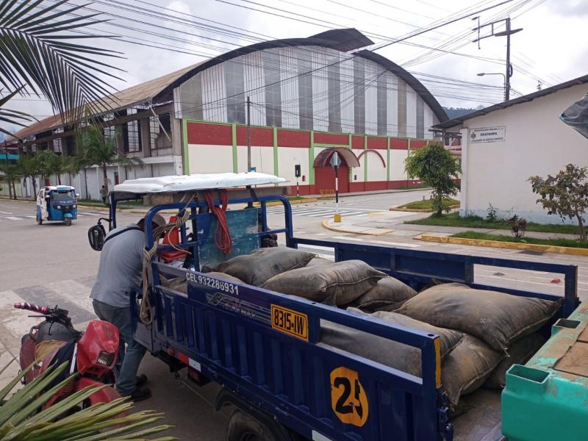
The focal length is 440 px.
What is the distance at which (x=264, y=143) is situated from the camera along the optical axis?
34.4 metres

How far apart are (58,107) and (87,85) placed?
0.71 feet

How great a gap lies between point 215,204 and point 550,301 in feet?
9.64

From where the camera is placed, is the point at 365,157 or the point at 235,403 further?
the point at 365,157

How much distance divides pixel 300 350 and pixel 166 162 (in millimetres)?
29364

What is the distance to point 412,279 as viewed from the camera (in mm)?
3906

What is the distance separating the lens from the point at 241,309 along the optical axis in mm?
2779

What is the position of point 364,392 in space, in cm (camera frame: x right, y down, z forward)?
(33, 80, 208)

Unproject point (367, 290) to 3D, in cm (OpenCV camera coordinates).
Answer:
(54, 52, 326)

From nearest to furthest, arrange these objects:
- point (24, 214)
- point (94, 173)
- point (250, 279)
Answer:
point (250, 279) < point (24, 214) < point (94, 173)

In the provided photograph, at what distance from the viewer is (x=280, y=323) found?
98.2 inches

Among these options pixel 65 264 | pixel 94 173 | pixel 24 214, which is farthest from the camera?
pixel 94 173

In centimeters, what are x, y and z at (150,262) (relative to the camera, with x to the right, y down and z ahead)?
(-121, 36, 375)

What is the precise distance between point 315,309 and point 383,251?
6.64 feet

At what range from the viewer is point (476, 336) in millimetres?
2473

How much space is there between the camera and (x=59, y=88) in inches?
102

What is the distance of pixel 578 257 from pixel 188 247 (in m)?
9.88

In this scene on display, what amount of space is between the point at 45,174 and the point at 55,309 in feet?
139

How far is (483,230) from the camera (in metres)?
14.0

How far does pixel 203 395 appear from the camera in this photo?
4227mm

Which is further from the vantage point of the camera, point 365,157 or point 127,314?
point 365,157

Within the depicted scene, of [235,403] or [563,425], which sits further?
[235,403]

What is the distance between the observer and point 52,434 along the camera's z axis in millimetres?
1134
